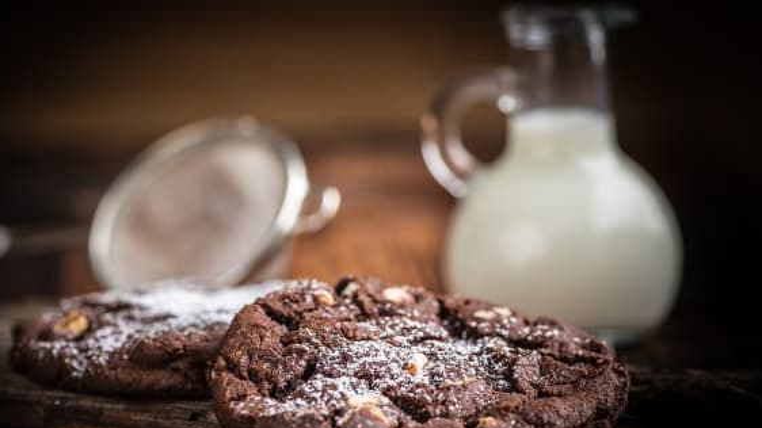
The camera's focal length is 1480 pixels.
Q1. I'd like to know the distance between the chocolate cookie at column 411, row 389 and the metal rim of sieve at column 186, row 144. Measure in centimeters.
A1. Roughly 27.1 cm.

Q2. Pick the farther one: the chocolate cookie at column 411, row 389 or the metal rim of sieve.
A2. The metal rim of sieve.

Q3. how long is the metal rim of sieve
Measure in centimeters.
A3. 8.9 cm, roughly.

